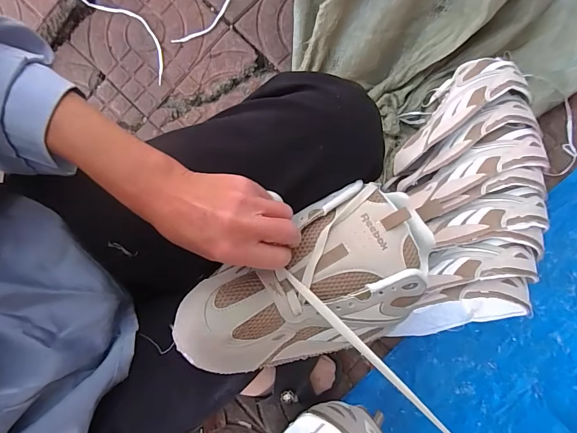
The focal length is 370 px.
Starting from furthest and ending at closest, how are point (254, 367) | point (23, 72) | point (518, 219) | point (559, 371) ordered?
point (559, 371) > point (518, 219) > point (254, 367) > point (23, 72)

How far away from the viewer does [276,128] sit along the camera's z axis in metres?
0.308

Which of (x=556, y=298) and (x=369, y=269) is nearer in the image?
(x=369, y=269)

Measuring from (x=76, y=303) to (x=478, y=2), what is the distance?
72.9cm

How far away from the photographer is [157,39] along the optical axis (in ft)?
2.537

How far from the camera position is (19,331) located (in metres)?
0.278

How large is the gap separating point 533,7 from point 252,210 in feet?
2.350

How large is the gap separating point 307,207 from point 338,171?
4.1cm

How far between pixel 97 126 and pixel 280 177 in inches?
5.69

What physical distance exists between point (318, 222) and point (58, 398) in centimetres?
24.8

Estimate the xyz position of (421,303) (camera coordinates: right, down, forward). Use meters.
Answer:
(0.195, 0.128, 0.544)

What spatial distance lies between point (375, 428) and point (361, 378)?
0.284ft

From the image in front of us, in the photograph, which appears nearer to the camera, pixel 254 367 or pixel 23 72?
pixel 23 72

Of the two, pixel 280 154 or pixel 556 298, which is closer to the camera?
pixel 280 154

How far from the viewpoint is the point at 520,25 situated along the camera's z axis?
2.208 feet

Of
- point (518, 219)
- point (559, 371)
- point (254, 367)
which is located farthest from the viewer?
point (559, 371)

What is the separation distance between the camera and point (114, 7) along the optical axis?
30.64 inches

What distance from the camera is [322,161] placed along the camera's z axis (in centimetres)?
31.6

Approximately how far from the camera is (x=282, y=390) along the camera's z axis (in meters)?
0.598

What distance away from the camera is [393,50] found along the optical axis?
0.670 meters

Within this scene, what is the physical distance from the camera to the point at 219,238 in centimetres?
25.5

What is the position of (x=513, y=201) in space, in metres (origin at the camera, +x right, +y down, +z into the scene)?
(0.329, -0.021, 0.544)

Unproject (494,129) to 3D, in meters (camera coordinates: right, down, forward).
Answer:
(0.313, -0.132, 0.564)
